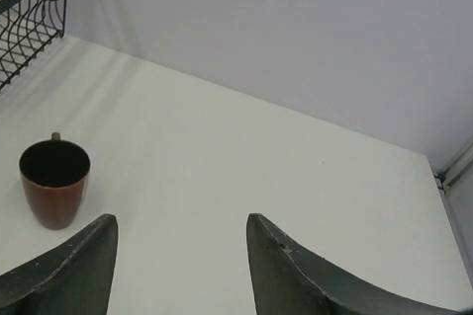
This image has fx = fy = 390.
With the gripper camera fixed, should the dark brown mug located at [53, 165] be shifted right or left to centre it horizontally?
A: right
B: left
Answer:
A: right
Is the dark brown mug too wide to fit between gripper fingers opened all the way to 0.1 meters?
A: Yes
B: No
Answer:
B: No
